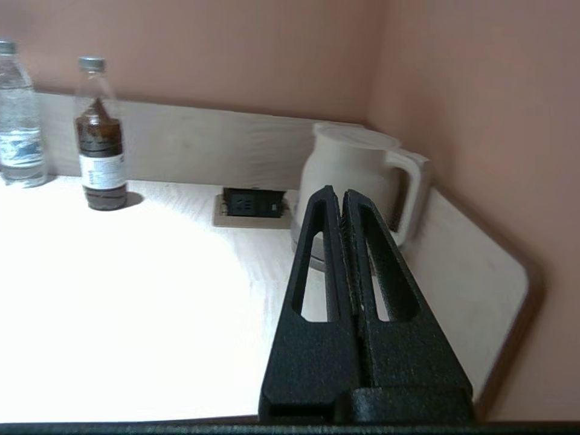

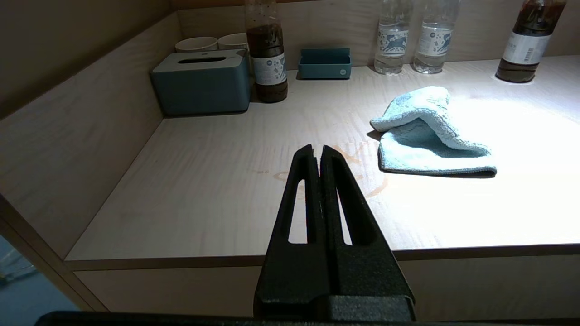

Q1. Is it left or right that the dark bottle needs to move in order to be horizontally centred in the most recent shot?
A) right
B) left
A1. B) left

